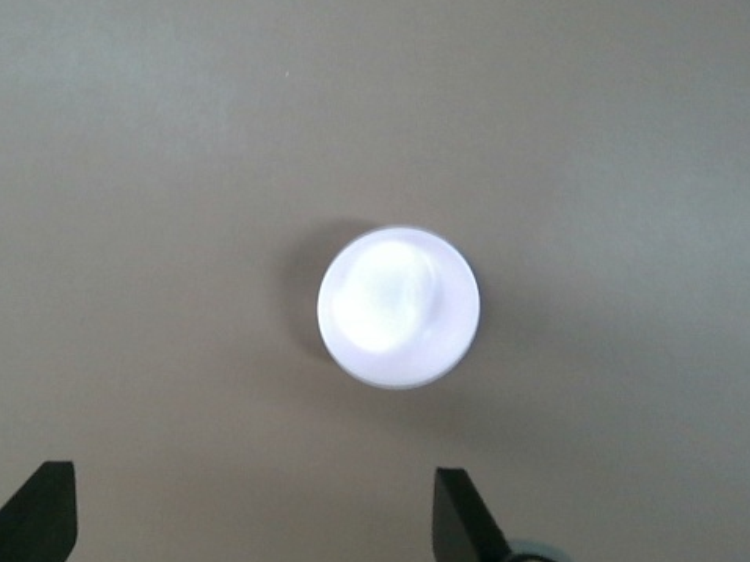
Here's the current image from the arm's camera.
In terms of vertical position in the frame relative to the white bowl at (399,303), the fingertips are further down.
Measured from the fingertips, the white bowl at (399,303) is 34.1 cm away.
